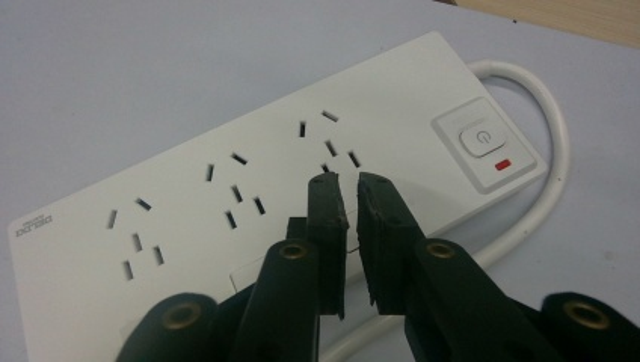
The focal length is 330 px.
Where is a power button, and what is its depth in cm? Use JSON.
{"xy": [483, 139], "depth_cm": 13.5}
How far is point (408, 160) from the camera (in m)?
0.14
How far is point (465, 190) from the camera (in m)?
0.13
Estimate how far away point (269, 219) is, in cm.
13.1
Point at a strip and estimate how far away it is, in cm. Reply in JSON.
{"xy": [187, 204], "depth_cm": 13.5}
